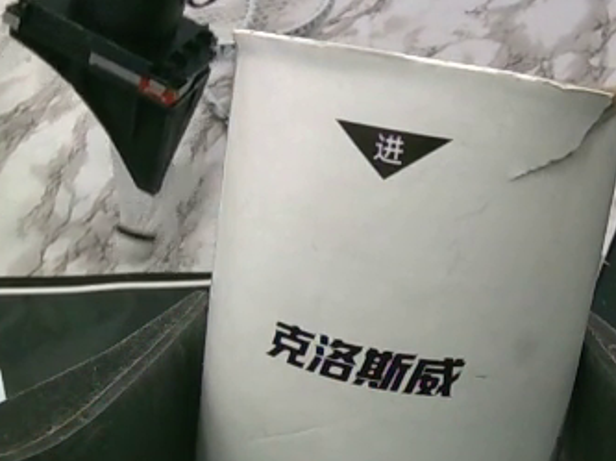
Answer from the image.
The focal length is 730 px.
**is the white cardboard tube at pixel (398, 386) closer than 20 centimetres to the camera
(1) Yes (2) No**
(1)

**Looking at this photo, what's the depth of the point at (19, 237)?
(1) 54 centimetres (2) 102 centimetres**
(1)

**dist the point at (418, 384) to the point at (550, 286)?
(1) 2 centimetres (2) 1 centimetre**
(1)

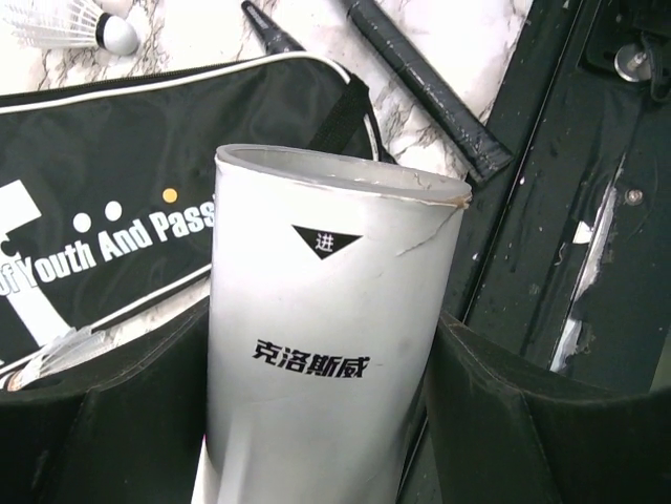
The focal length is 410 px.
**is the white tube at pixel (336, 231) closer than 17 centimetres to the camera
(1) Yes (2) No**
(1)

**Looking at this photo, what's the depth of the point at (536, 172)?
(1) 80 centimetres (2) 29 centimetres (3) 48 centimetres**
(2)

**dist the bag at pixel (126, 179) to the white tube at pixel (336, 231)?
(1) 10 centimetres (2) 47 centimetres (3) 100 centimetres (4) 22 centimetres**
(4)

